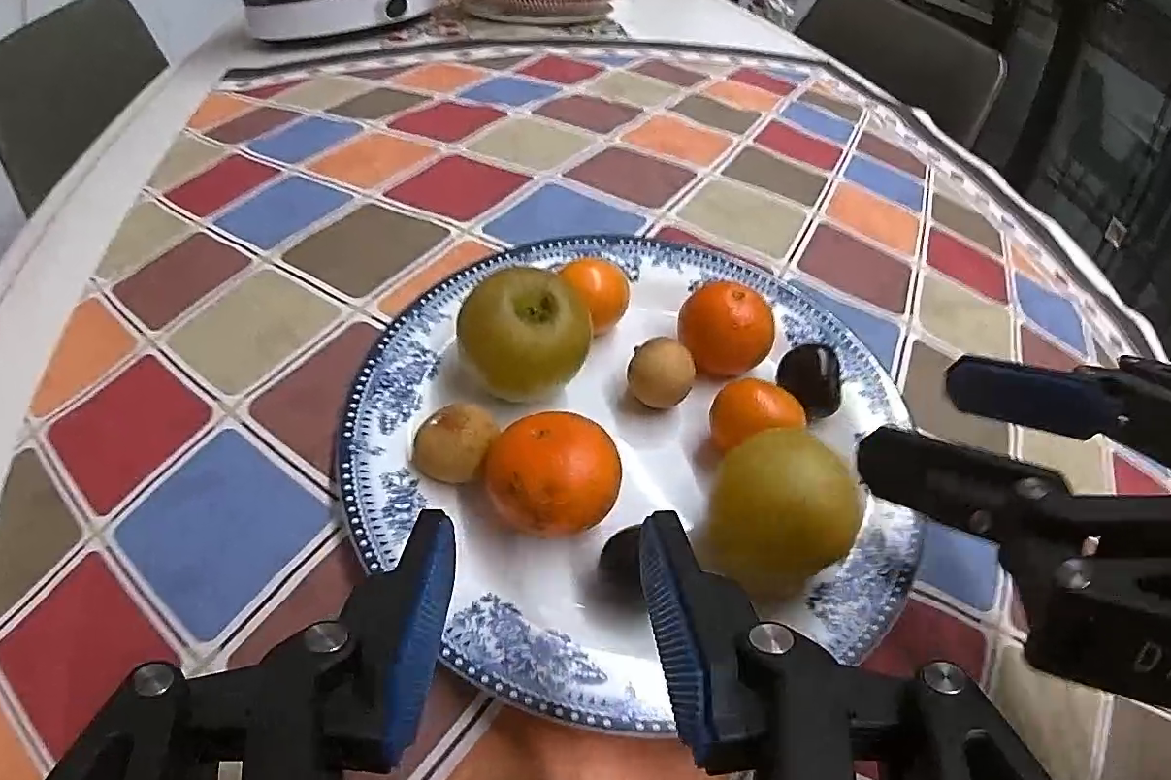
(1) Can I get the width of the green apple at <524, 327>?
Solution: about 0.044 m
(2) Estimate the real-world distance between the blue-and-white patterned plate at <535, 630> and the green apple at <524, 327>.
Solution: about 0.095 m
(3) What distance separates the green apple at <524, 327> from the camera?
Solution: about 0.195 m
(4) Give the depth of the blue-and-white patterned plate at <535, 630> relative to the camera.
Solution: about 0.158 m
